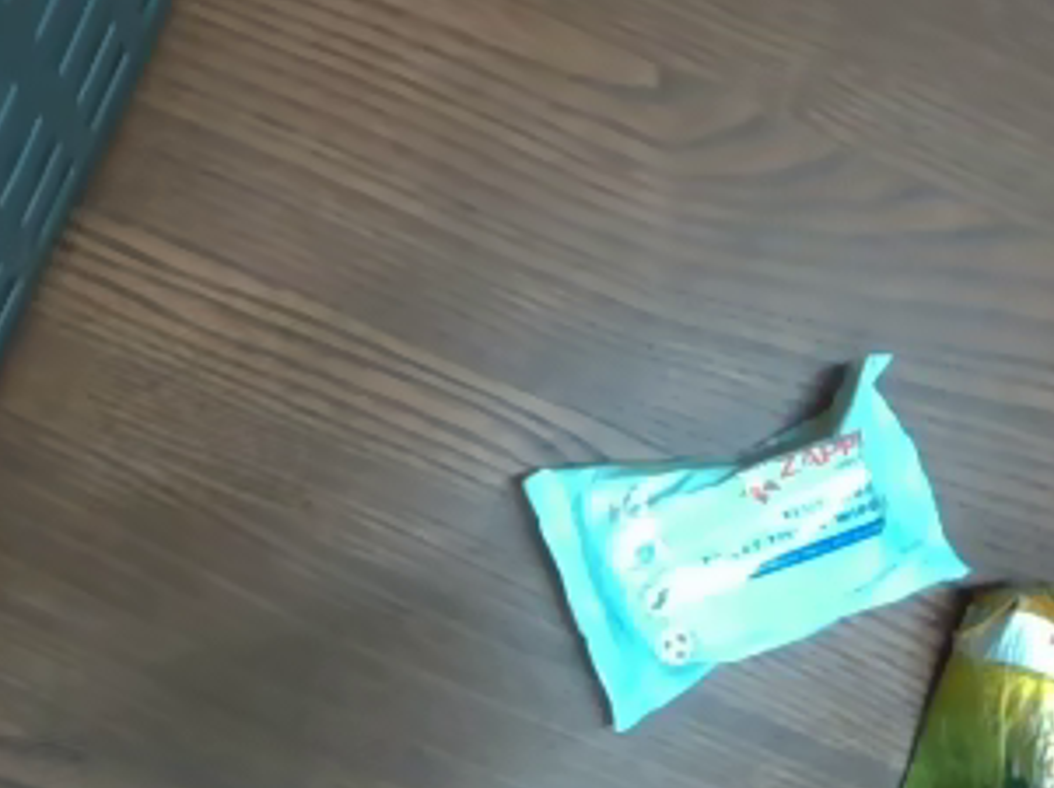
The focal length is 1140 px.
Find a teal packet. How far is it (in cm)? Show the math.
Location: (719, 558)
Endpoints: (572, 604), (922, 472)
Size in pixels = sqrt((922 - 572)**2 + (604 - 472)**2) = 374 px
Actual size ~ 12.3 cm
Distance = focal length * actual size / size in pixels = 1140 * 12.3 / 374 = 37.5 cm
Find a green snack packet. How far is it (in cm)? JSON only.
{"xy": [1052, 674], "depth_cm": 34.1}
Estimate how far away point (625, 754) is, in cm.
37.4
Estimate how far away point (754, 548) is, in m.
0.350
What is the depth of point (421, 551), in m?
0.372
